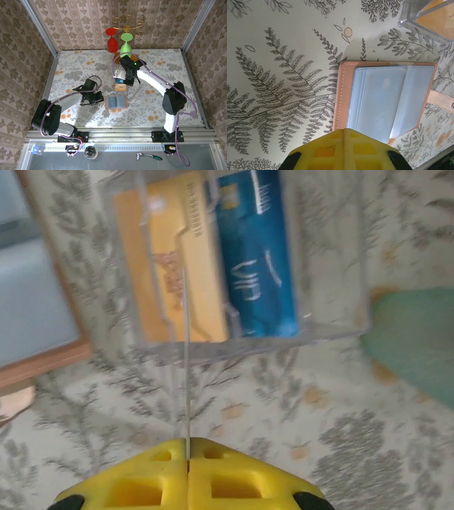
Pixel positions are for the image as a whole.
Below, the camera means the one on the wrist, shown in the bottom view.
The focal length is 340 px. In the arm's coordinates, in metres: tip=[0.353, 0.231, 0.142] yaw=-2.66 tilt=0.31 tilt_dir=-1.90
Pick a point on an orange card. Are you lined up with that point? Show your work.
Orange card: at (163, 275)
Where the gripper would land: (138, 340)
Offset right in the picture ≈ 0.013 m
Offset up in the picture ≈ 0.043 m
Picture right, in the arm's axes = (cos(yaw), sin(yaw)) = (cos(-2.66), sin(-2.66)) = (-0.886, -0.463)
Picture up, in the arm's axes = (-sin(yaw), cos(yaw)) = (0.463, -0.886)
Move = offset right × picture right + offset up × picture up = 0.013 × (-0.886, -0.463) + 0.043 × (0.463, -0.886) = (0.008, -0.044) m
Target = tip + move = (0.353, 0.231) + (0.008, -0.044) = (0.361, 0.187) m
Distance to move = √(0.008² + (-0.044)²) = 0.045 m
Lined up (within 0.02 m)? 0.045 ≥ 0.02, so no
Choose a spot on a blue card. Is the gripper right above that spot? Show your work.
Blue card: at (258, 258)
Where the gripper would land: (138, 340)
Offset right in the picture ≈ 0.058 m
Offset up in the picture ≈ 0.051 m
Picture right, in the arm's axes = (cos(yaw), sin(yaw)) = (cos(-2.66), sin(-2.66)) = (-0.886, -0.463)
Picture up, in the arm's axes = (-sin(yaw), cos(yaw)) = (0.463, -0.886)
Move = offset right × picture right + offset up × picture up = 0.058 × (-0.886, -0.463) + 0.051 × (0.463, -0.886) = (-0.028, -0.072) m
Target = tip + move = (0.353, 0.231) + (-0.028, -0.072) = (0.325, 0.159) m
Distance to move = √((-0.028)² + (-0.072)²) = 0.077 m
Lined up (within 0.02 m)? 0.077 ≥ 0.02, so no
